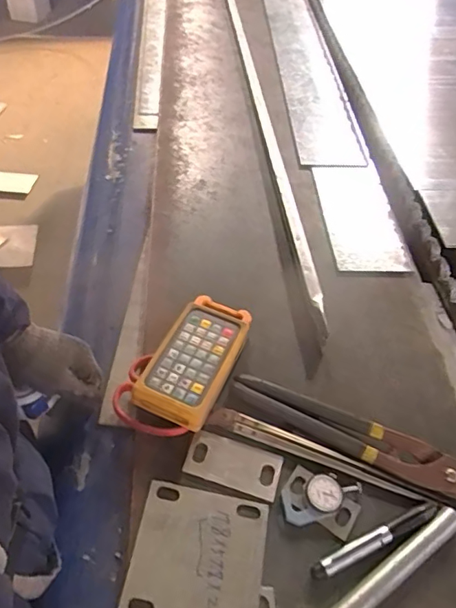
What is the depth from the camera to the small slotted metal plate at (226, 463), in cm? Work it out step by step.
Edge pixels: (188, 450), (279, 481)
Physical span across the view ≈ 10.3 cm
Span in the image = √((279 − 188)² + (481 − 450)²) = 96 px
Focal length ≈ 500 px
Depth = focal length × physical span ÷ span in the image = 500 × 10.3 ÷ 96 = 53.6 cm
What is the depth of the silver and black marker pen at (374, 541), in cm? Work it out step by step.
Edge pixels: (312, 575), (437, 506)
Physical span across the view ≈ 13.8 cm
Span in the image = √((437 − 312)² + (575 − 506)²) = 143 px
Depth = focal length × physical span ÷ span in the image = 500 × 13.8 ÷ 143 = 48.3 cm
